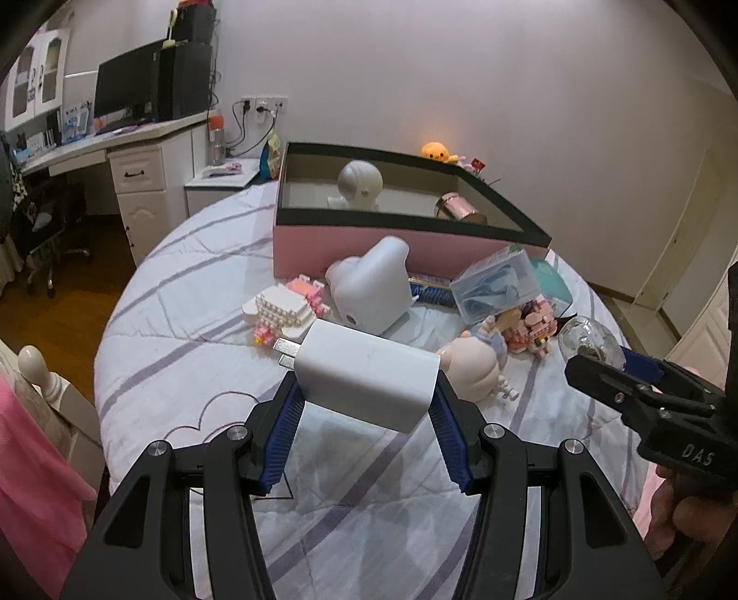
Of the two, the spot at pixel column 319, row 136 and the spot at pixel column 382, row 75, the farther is the spot at pixel column 319, row 136.
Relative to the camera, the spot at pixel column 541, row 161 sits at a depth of 127.8 centimeters.
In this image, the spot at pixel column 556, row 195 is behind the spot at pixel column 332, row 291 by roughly 122.3 centimeters.
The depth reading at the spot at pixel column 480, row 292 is 17.9 centimeters.
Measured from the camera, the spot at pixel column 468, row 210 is 28.5 centimeters away.
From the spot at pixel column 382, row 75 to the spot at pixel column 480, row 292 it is 137.1 centimeters.
